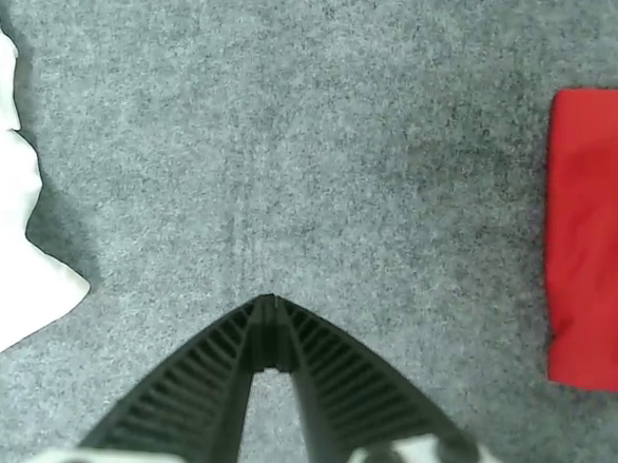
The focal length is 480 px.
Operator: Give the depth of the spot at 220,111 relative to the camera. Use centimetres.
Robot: 25.9
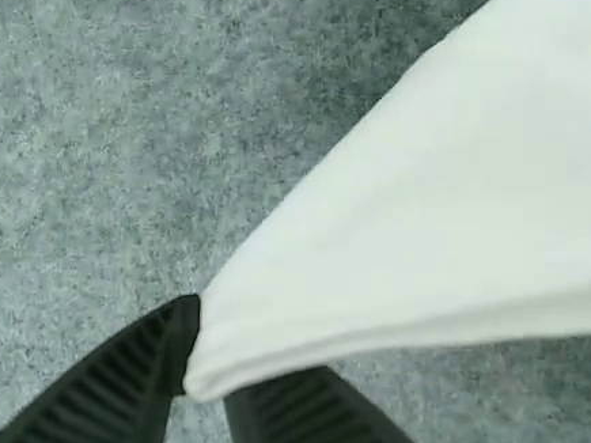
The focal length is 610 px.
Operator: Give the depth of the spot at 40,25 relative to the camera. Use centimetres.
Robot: 20.4
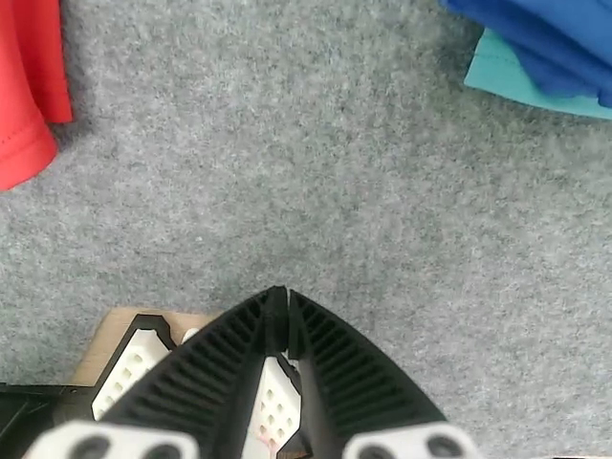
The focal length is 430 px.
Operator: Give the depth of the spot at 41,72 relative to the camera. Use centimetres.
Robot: 17.3
